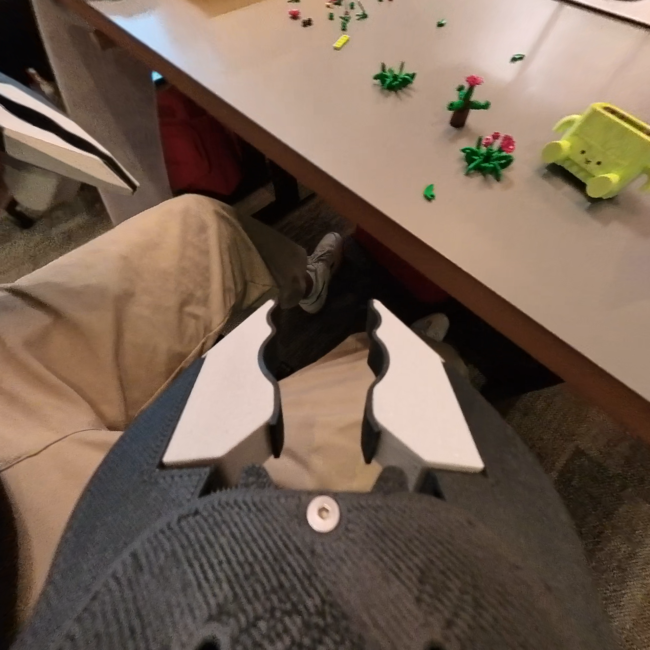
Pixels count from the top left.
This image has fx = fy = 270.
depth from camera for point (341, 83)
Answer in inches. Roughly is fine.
12
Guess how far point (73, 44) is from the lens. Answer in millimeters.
565
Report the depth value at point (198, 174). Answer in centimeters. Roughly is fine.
104
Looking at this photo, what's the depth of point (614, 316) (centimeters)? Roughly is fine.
19
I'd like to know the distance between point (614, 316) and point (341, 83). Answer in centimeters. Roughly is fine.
35
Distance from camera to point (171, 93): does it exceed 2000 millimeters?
no
